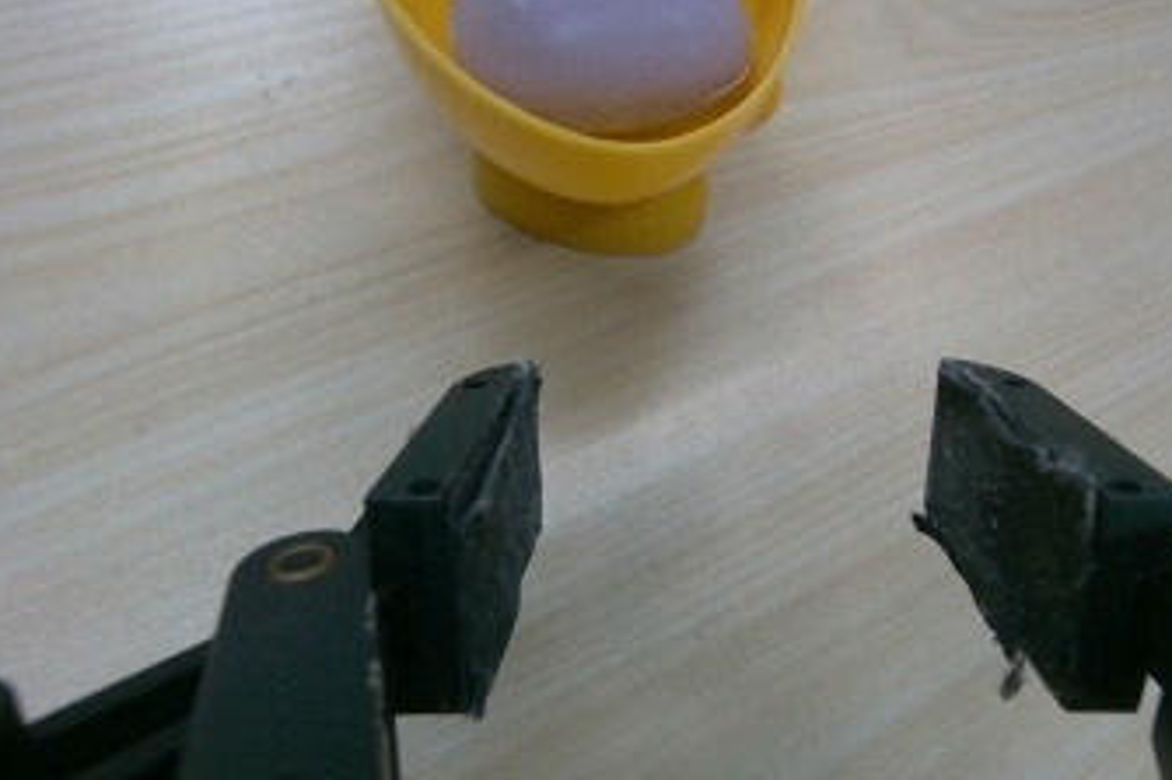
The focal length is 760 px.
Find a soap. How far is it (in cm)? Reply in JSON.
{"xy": [599, 22], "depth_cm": 11.5}
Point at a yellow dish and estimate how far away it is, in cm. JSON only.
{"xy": [606, 194], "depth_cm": 11.2}
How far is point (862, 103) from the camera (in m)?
0.197
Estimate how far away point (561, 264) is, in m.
0.159
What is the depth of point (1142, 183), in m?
0.202
